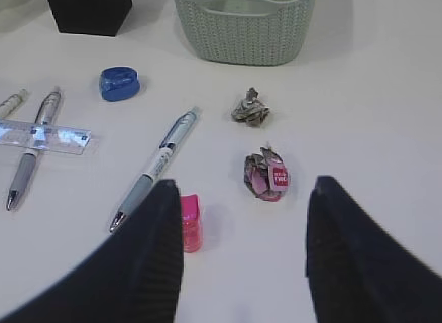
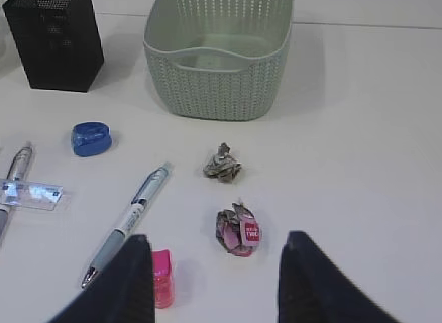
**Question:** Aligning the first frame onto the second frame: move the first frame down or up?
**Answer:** down

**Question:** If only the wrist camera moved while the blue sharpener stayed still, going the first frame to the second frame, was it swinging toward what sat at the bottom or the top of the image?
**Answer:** the top

